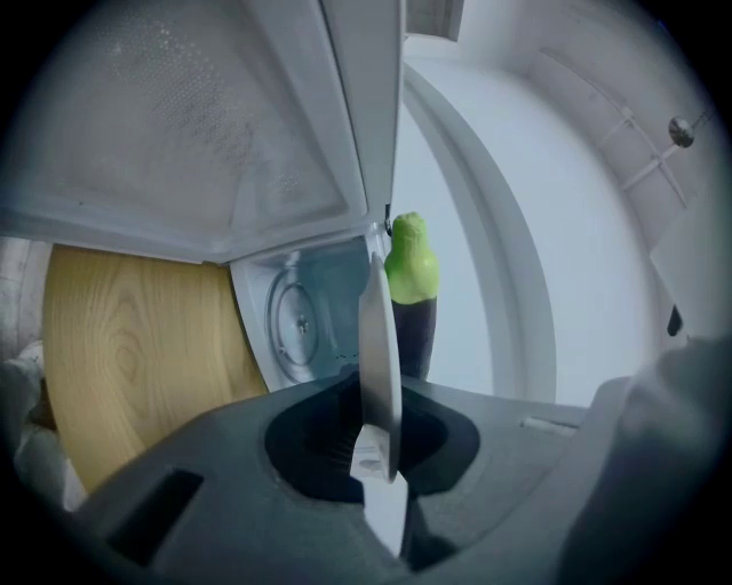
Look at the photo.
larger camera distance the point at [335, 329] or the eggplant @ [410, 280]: The point at [335, 329].
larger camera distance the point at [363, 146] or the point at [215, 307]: The point at [215, 307].
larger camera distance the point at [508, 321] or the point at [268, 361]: The point at [508, 321].
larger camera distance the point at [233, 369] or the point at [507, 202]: The point at [507, 202].
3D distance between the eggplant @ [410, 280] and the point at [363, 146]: 7.8 cm.
